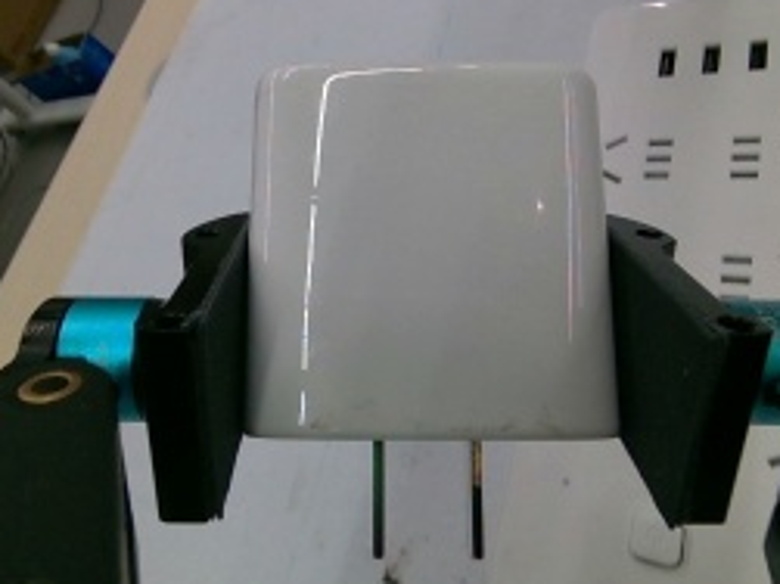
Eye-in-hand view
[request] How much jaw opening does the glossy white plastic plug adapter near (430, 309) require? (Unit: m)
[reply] 0.047m.
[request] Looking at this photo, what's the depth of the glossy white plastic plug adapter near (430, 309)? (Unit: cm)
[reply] 8.5cm.
